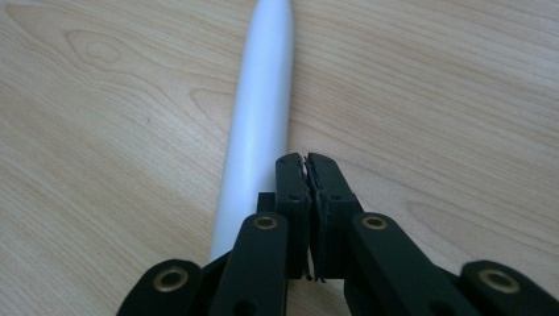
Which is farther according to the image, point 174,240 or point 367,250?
point 174,240

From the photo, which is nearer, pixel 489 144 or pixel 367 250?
pixel 367 250

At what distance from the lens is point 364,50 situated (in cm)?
15.3

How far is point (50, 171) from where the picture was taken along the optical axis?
143mm

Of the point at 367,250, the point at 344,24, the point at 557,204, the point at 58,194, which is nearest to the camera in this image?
the point at 367,250

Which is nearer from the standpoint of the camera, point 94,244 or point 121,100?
point 94,244

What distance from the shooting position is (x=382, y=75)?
0.146m

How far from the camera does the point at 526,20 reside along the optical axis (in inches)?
5.93

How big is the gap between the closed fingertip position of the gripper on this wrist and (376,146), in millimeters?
44

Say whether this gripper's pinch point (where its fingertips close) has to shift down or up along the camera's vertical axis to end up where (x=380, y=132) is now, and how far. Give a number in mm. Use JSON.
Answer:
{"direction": "up", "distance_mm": 21}

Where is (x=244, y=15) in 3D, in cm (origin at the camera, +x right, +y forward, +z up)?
(-2.0, 16.9, 8.5)

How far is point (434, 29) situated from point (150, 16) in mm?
166

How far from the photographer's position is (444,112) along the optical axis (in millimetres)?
136

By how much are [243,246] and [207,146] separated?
8.6 centimetres

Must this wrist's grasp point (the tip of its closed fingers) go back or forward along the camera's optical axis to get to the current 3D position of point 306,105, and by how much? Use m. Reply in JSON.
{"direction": "forward", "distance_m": 0.031}

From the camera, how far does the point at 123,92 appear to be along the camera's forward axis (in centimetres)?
15.7

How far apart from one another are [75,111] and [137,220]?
0.248 ft

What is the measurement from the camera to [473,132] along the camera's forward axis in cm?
13.1

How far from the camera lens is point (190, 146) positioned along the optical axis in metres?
0.141

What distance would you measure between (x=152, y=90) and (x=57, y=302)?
10.7cm

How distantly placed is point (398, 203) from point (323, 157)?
0.047 meters

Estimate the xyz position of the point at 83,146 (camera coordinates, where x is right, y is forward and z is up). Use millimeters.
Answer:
(-100, 146, 6)

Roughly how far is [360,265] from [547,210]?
0.348 ft

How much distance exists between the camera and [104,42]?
0.172 metres

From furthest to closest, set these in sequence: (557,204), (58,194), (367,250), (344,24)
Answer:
(344,24), (58,194), (557,204), (367,250)

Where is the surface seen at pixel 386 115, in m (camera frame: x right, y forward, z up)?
(0.053, 0.138, 0.021)

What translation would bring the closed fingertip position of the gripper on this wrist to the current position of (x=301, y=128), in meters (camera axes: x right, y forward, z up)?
(0.002, 0.027, 0.023)
